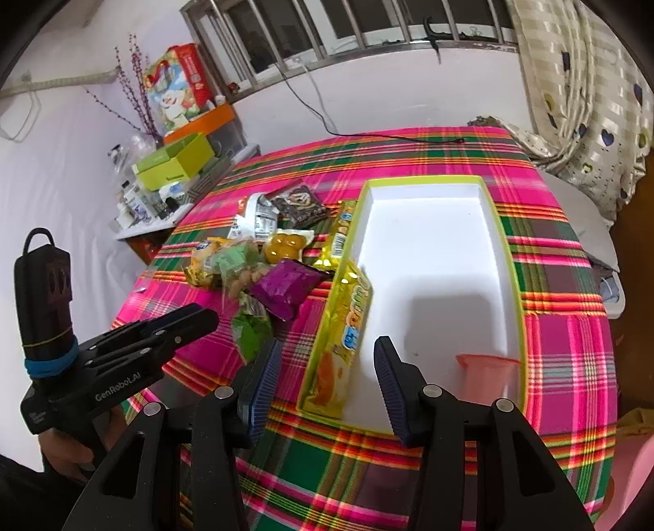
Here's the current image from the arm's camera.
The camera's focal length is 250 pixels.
the spot at pixel (116, 298) camera depth: 98.2 cm.
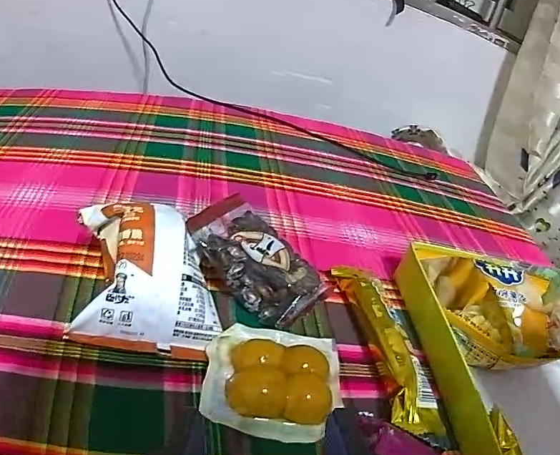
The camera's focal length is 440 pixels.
the spot at pixel (257, 249) camera depth: 26.4 cm.
